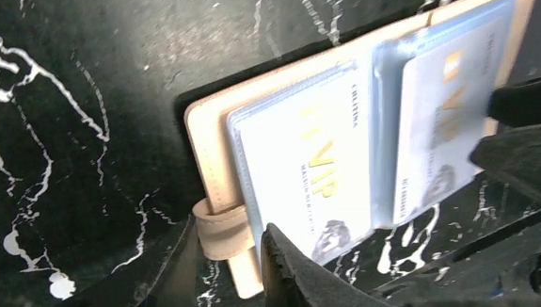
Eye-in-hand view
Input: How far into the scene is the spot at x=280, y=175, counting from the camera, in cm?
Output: ~15.2 centimeters
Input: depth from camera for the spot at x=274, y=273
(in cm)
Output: ~10.1 centimeters
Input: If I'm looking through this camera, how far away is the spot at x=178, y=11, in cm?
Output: ~12.1 centimeters
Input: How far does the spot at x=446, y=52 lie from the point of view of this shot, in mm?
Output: ~167 millimeters
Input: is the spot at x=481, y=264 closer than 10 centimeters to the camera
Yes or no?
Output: no
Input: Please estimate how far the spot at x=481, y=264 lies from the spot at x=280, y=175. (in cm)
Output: ~23.6 centimeters
